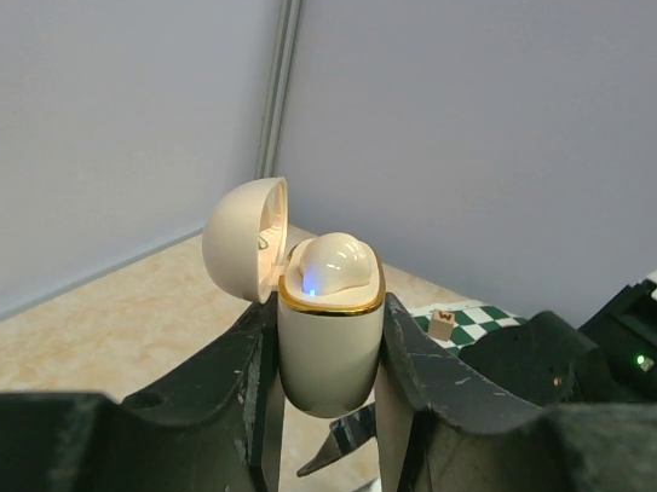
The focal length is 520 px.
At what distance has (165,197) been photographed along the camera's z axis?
0.82m

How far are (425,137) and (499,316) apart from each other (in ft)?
1.04

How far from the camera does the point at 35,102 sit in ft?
1.87

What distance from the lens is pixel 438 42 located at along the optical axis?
81.8cm

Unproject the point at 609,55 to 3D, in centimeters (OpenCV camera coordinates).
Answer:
(39.2, -26.7, 72.0)

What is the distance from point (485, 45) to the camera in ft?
2.58

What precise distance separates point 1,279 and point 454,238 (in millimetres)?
673

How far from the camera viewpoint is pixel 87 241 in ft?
2.32

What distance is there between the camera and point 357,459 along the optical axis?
0.52m

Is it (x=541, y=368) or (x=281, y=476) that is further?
(x=281, y=476)

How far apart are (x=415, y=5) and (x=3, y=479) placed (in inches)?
35.20

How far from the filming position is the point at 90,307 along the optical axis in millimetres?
647

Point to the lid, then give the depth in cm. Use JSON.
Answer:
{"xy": [246, 241], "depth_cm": 11.6}

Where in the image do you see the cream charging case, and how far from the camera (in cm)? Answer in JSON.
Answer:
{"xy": [327, 364], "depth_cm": 10.4}

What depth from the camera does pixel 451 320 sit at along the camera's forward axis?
0.73 m

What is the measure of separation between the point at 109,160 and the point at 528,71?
2.012ft

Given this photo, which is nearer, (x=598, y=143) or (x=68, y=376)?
(x=68, y=376)

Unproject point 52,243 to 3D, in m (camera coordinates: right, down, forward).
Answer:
(-0.349, -0.003, 0.658)

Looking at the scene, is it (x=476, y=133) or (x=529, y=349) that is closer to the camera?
(x=529, y=349)
